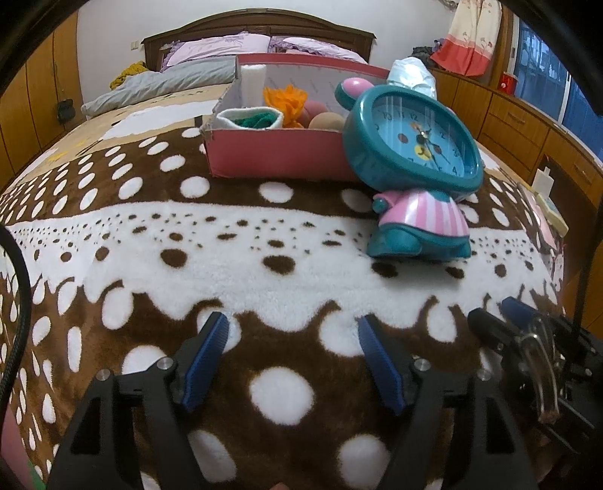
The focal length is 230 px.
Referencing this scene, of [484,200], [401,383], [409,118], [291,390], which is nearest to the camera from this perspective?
[401,383]

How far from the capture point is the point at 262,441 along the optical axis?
0.232 ft

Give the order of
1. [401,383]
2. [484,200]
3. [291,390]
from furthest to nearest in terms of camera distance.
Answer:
1. [484,200]
2. [291,390]
3. [401,383]

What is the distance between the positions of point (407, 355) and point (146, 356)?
11.6 cm

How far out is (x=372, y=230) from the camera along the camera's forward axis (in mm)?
158

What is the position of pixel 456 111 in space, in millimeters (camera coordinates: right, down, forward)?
(1261, -1120, 1150)

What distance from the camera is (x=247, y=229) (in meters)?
0.144

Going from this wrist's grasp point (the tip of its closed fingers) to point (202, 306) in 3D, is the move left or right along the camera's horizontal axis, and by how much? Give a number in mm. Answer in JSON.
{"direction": "left", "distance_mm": 45}

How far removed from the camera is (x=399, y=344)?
0.084m

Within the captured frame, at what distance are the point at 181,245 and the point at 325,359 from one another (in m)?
0.105

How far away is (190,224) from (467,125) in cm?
189.5

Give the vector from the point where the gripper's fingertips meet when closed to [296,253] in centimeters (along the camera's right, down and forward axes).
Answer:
(0.3, -3.7, 0.5)

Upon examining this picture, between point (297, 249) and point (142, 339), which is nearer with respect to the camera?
point (142, 339)

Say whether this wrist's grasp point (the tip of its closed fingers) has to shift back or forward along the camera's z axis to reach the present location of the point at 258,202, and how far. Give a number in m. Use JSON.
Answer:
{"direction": "forward", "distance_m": 0.031}

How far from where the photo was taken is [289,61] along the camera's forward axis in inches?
8.33

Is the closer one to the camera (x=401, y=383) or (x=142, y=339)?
(x=401, y=383)

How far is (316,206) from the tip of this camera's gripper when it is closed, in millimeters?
83

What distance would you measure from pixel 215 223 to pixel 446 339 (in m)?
0.161

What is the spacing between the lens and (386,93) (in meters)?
0.118

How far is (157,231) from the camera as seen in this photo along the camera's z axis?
0.447 ft

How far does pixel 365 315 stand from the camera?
105 millimetres

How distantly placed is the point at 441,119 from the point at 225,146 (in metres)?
0.170

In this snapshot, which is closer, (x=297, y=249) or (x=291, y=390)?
(x=291, y=390)

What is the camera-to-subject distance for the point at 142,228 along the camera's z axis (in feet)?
0.450

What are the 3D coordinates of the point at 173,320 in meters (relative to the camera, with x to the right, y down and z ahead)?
(-0.060, 0.031, 0.103)

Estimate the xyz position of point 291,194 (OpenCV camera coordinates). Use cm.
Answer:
(0.0, -4.9, 17.3)

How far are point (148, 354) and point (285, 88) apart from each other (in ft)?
1.047
